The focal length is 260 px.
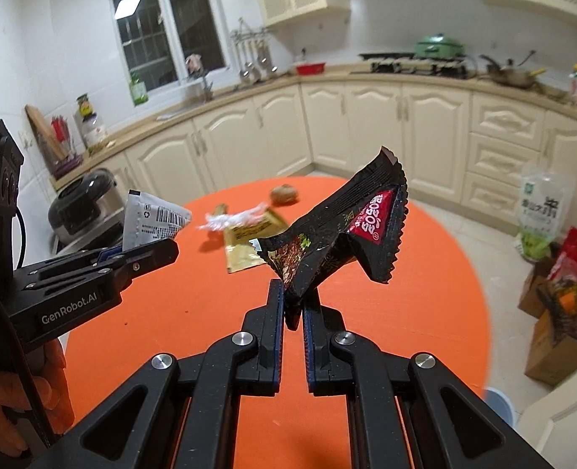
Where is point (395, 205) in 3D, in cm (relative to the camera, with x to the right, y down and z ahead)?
(4.4, -1.2, 10.1)

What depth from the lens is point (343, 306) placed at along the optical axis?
0.809 feet

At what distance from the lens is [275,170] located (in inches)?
71.60

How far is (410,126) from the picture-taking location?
4.081ft

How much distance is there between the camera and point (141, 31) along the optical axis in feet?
4.172

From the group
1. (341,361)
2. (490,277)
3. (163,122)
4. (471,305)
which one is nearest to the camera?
(341,361)

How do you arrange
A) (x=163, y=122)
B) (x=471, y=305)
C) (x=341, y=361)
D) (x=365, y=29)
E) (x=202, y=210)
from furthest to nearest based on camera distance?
1. (x=365, y=29)
2. (x=163, y=122)
3. (x=202, y=210)
4. (x=471, y=305)
5. (x=341, y=361)

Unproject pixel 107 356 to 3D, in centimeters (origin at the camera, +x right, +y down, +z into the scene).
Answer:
(-21.9, 15.0, 23.5)

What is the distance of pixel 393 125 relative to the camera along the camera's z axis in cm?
132.1

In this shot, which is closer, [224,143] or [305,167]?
[224,143]

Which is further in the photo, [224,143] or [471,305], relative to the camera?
[224,143]

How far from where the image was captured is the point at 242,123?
4.949 ft

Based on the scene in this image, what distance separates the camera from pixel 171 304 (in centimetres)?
29.1

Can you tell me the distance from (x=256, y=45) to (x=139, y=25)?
1.038m

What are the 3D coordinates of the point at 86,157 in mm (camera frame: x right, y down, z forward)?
(-1258, -465, 1202)

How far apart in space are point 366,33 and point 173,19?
1.520 meters

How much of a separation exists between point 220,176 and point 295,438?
61.17 inches

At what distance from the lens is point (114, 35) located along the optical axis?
3.680ft

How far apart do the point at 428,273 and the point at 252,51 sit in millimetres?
2319

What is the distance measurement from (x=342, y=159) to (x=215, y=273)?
163.4 cm

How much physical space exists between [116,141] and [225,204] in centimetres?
138.5

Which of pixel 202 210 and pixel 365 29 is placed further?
pixel 365 29

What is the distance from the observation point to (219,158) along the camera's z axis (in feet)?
4.946
